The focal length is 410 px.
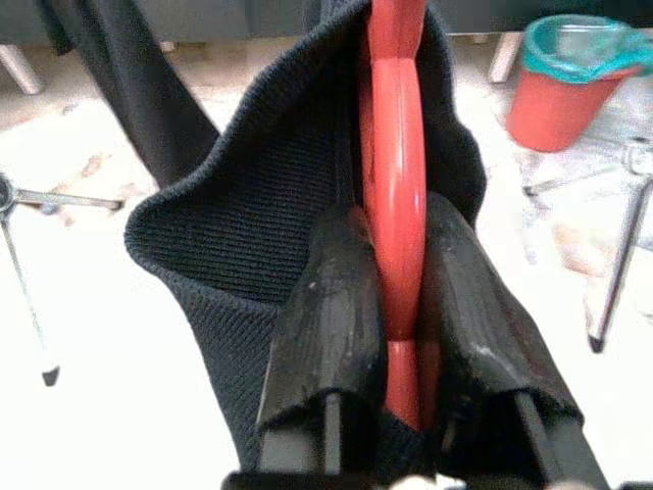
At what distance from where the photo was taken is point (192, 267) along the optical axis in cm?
8.9

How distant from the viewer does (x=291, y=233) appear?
0.328ft

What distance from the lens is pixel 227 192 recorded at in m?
0.093

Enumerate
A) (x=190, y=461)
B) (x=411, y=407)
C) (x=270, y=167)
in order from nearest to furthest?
(x=411, y=407) → (x=270, y=167) → (x=190, y=461)

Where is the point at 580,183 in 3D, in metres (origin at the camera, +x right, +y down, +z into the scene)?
(0.647, -0.143, 1.045)

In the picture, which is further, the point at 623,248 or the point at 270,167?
the point at 623,248

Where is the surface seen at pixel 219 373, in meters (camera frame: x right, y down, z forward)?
(-0.023, 0.029, 0.089)

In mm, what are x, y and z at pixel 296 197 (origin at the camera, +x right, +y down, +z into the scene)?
(-8, -10, 102)

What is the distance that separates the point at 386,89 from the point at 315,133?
0.105ft

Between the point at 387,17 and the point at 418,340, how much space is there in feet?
0.181

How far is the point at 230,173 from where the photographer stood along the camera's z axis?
9.1 centimetres

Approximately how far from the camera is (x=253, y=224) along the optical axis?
0.097 metres

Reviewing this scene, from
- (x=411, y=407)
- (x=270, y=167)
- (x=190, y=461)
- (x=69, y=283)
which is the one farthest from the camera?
(x=69, y=283)

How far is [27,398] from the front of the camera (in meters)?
0.763

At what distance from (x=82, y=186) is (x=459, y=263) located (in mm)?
1194

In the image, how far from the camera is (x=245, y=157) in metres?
0.093

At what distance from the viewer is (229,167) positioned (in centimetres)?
9.1

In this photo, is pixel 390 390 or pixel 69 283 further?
pixel 69 283

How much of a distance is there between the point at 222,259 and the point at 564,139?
3.835 ft

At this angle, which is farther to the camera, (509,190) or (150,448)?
(509,190)

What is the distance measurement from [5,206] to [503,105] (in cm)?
125.9

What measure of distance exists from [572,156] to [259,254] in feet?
4.041

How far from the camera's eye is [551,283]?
882 mm
